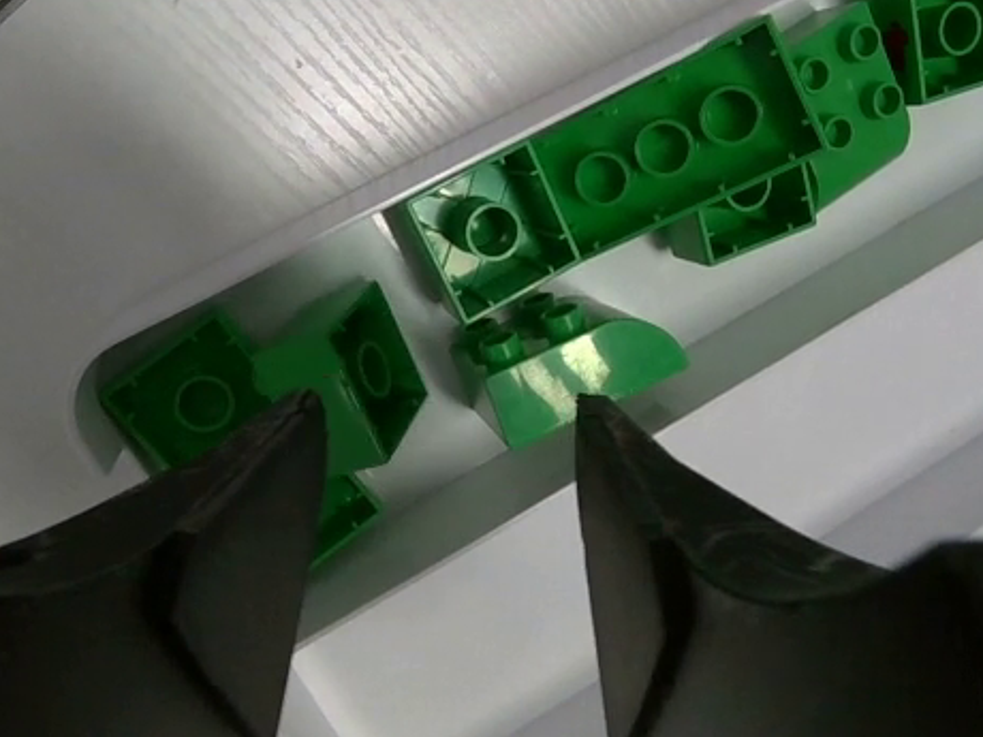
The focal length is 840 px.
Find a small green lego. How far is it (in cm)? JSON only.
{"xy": [186, 396], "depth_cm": 18.5}
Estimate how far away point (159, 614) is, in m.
0.08
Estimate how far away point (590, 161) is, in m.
0.20
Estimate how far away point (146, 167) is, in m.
0.19
